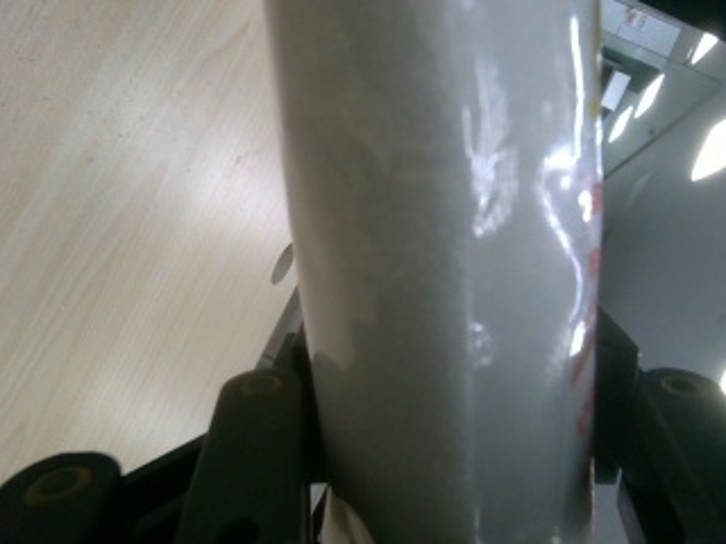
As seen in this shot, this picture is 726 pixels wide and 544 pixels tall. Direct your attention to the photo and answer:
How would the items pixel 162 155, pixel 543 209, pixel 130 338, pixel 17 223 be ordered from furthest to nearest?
pixel 130 338, pixel 162 155, pixel 17 223, pixel 543 209

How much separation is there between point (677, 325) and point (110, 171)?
10.615ft

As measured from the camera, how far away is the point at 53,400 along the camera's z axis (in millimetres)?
281

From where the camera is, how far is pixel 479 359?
0.061 metres

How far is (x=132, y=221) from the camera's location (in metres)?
0.271

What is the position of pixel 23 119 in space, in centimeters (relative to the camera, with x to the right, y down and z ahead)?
(-12.1, -5.5, 18.4)

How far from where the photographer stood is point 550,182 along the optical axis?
0.059 metres

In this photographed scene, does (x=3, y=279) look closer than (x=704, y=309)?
Yes

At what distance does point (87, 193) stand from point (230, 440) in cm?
20.7

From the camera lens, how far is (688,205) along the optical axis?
2.865 m

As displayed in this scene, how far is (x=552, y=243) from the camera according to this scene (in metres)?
0.060

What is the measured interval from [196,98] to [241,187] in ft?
0.348

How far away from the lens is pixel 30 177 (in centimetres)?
19.9

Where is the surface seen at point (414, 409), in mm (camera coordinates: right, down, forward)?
(7, 18, 63)

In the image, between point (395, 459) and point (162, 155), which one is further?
point (162, 155)

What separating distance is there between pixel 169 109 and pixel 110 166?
0.141ft

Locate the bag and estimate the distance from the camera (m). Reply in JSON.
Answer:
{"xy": [450, 248], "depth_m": 0.058}

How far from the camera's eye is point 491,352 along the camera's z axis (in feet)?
0.200
